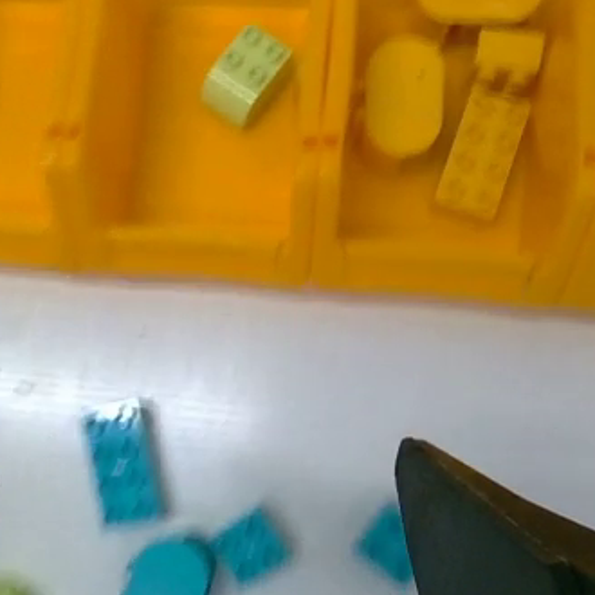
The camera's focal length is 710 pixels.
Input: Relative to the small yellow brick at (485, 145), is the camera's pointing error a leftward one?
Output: Yes.
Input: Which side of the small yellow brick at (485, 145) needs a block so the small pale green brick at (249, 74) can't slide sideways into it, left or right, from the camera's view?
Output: Left.
